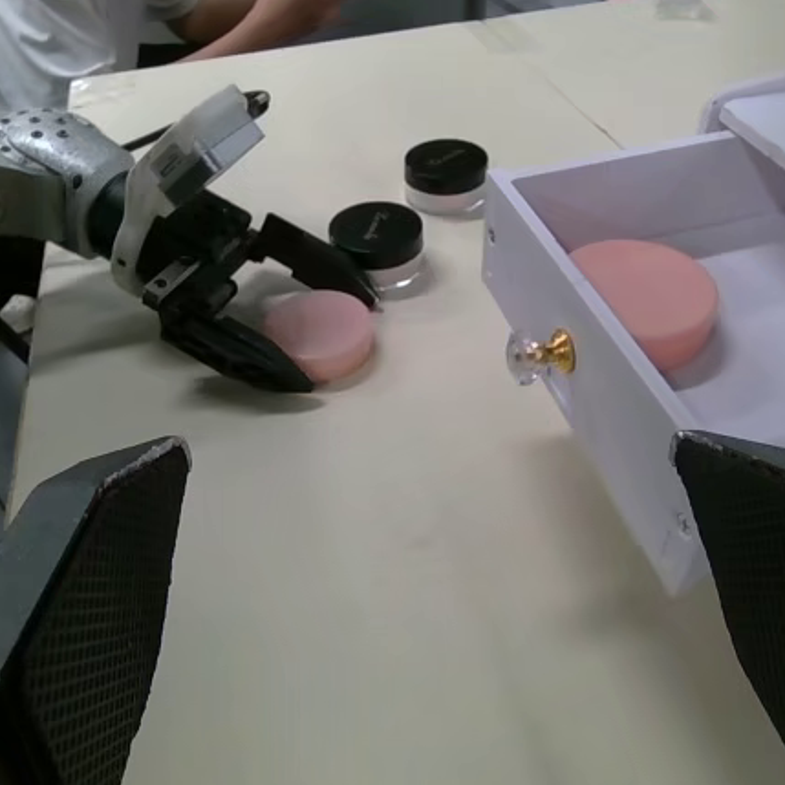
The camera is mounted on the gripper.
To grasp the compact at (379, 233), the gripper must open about 5 centimeters.
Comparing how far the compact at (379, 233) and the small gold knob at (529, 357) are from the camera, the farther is the compact.
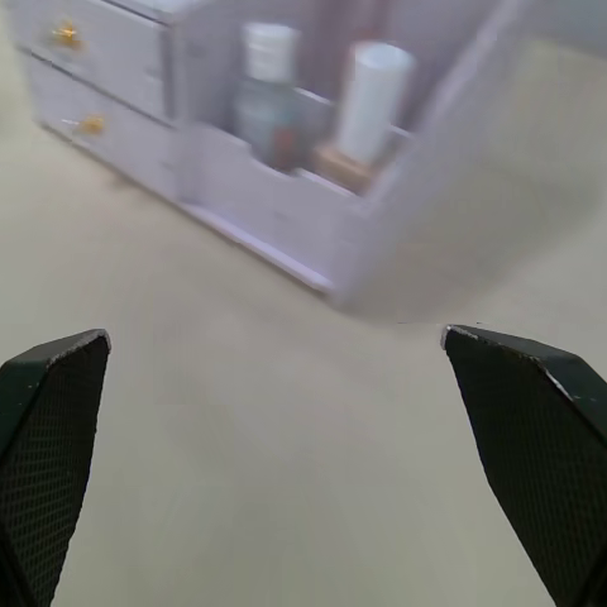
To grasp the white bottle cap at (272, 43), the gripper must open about 2 centimeters.
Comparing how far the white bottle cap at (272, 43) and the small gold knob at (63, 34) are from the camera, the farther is the small gold knob.
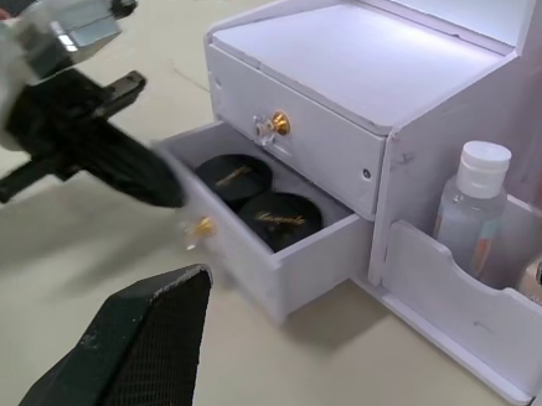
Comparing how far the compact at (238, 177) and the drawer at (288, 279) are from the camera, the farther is the compact.
